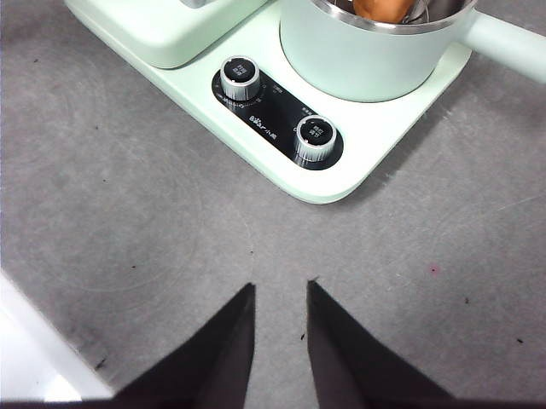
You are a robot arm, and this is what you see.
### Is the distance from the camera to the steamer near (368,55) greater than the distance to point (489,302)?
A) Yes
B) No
B

